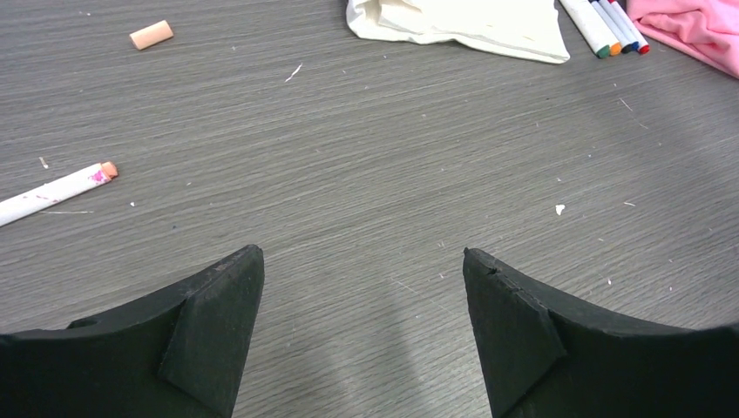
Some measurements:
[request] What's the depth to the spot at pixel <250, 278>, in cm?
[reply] 13.4
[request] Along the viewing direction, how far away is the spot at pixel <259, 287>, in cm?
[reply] 14.6
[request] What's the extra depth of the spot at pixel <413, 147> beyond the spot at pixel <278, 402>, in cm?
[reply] 8.9
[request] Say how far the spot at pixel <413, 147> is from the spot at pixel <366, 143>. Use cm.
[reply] 3.7
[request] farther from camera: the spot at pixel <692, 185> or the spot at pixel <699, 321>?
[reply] spot at pixel <692, 185>
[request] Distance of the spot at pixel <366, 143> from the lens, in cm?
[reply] 29.2
